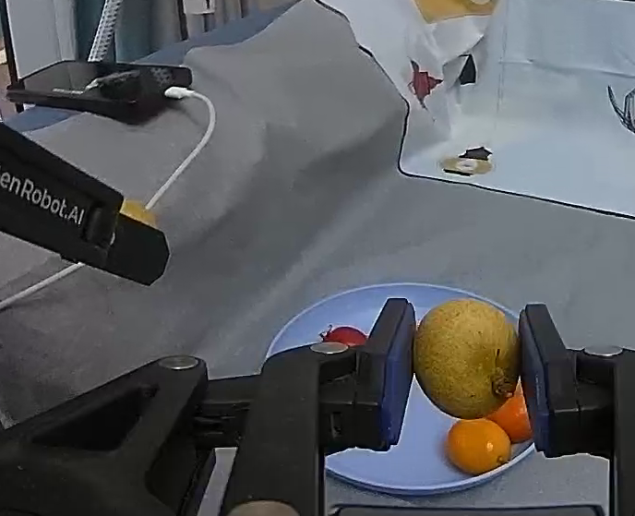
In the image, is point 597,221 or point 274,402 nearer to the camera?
point 274,402

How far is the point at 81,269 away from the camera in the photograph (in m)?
0.406

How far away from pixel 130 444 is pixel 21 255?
346mm

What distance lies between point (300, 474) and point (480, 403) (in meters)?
0.063

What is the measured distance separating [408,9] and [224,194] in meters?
0.362

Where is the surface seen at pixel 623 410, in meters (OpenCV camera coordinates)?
(0.037, 0.020, 0.079)

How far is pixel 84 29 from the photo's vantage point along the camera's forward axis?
1082mm

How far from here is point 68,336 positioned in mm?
400

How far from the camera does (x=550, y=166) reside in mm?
730

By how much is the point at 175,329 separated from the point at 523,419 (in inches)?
9.60

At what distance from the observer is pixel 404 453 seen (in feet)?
1.392

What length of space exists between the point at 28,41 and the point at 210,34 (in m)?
0.676

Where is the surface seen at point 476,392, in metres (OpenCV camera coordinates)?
(0.029, 0.026, 0.126)

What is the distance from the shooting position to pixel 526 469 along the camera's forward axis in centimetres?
40.7

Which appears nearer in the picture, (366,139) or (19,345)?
(19,345)

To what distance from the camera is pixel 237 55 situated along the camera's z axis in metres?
0.578

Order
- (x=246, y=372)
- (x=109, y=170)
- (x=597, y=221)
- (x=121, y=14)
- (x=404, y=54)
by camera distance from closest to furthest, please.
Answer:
(x=109, y=170)
(x=246, y=372)
(x=597, y=221)
(x=404, y=54)
(x=121, y=14)

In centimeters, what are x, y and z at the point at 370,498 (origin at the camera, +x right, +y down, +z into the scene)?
(2.6, 14.2, 39.4)

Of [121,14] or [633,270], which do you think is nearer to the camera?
[633,270]

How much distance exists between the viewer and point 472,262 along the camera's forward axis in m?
0.598

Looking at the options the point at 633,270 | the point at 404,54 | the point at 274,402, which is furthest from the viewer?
the point at 404,54

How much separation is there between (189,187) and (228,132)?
6.4cm

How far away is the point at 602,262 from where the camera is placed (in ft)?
1.901
